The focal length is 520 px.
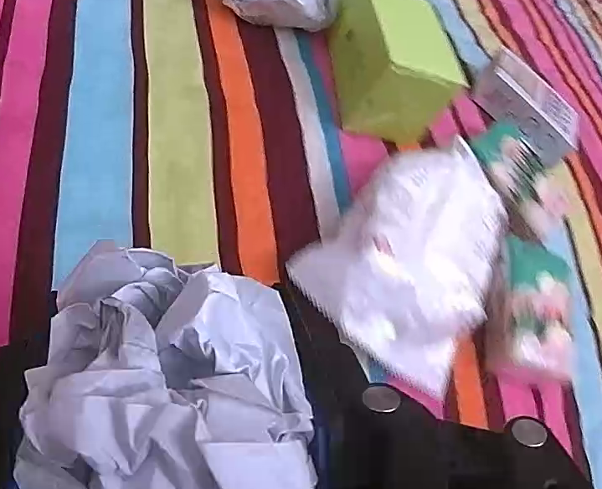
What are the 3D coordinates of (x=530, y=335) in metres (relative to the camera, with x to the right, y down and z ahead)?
(0.113, 0.045, 0.230)

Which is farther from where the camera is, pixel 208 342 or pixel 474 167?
pixel 474 167

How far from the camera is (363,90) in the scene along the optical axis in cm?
25.0

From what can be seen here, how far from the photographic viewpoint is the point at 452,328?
0.219 m

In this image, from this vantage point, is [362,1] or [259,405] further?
[362,1]

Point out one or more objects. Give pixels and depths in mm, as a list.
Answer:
- crumpled paper ball [168,434]: 68 mm

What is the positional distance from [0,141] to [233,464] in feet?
0.608

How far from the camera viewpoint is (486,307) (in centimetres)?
25.6

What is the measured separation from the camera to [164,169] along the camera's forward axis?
0.217 meters

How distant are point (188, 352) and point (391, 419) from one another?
1.36 inches

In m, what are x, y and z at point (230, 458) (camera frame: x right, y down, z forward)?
(-0.009, 0.031, 0.069)

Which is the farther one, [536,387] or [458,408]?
[536,387]

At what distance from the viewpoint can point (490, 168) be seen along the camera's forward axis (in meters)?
0.274

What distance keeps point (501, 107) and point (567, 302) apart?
139 mm

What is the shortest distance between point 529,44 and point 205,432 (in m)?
0.480

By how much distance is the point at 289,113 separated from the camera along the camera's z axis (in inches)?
10.28

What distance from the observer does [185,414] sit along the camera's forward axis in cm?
7.0

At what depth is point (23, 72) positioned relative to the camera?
208 millimetres
